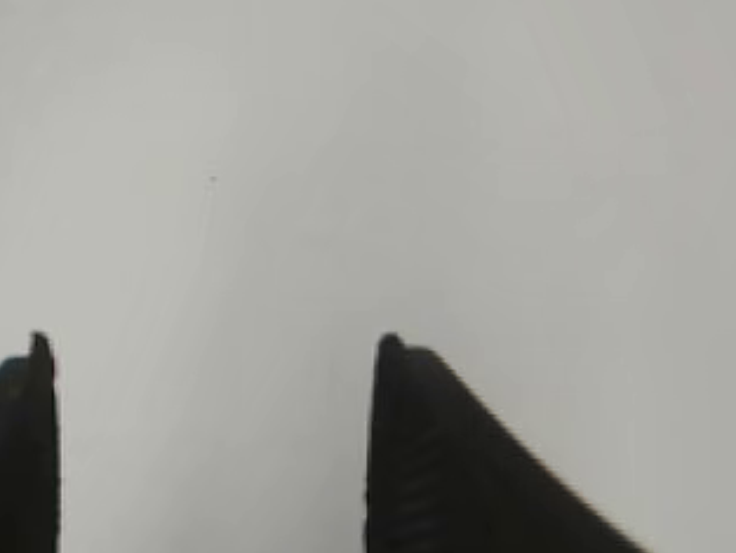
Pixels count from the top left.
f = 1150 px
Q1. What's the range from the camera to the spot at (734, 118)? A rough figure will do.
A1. ~18 inches.

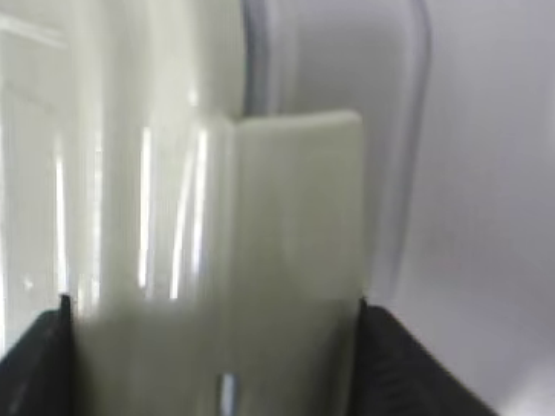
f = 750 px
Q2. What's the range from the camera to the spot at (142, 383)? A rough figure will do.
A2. ~4 inches.

